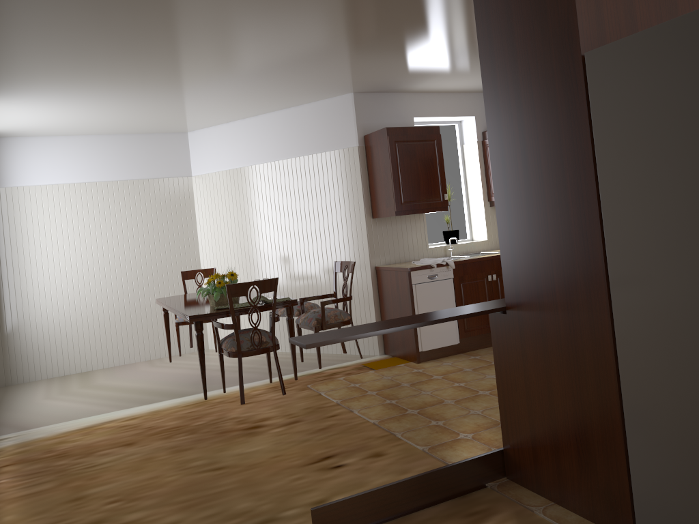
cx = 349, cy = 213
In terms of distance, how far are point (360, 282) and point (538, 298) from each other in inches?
129

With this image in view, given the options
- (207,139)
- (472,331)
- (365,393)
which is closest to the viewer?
(365,393)

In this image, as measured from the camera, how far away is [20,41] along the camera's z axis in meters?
3.40

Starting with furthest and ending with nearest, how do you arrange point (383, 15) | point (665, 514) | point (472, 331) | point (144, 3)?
point (472, 331)
point (383, 15)
point (144, 3)
point (665, 514)

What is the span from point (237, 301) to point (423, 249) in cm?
217

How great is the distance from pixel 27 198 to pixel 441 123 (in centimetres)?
429

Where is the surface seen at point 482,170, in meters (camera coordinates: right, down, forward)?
(1.36, -0.45, 6.20)

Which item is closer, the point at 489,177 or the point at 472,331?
the point at 472,331

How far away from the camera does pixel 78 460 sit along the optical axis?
142 inches

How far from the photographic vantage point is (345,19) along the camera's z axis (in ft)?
11.8

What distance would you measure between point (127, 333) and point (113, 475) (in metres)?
3.28

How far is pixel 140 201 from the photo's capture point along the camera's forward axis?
21.5 feet

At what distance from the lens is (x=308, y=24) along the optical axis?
362 cm

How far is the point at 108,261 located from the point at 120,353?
98cm

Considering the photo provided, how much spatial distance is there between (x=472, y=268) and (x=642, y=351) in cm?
333

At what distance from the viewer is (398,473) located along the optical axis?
9.69 ft

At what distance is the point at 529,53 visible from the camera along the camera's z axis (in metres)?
2.39

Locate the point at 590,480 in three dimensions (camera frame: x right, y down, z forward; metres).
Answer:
(0.92, 1.01, 2.29)

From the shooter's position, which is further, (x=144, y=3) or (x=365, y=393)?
(x=365, y=393)

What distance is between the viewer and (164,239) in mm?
6625

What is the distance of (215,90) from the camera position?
4996 mm

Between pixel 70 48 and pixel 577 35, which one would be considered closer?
pixel 577 35

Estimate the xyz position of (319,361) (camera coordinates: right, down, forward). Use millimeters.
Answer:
(-222, 1079, 4412)
